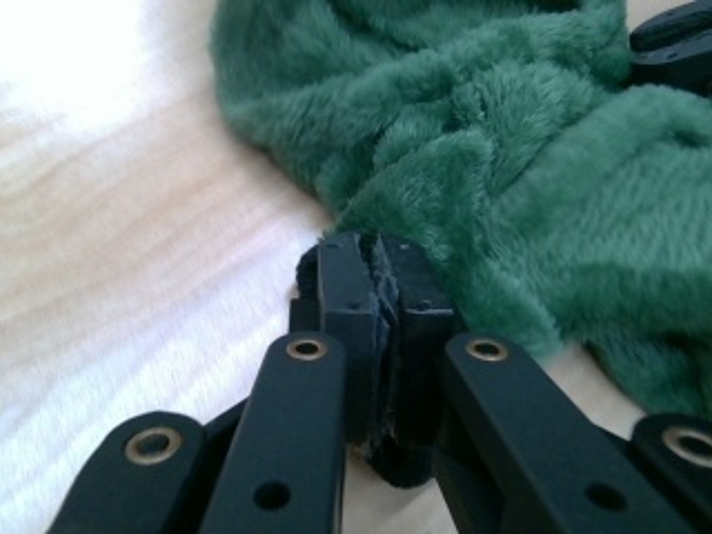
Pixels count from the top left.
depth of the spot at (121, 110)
about 128 mm
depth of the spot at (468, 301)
about 98 mm
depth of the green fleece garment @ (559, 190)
about 114 mm
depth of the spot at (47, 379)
about 95 mm
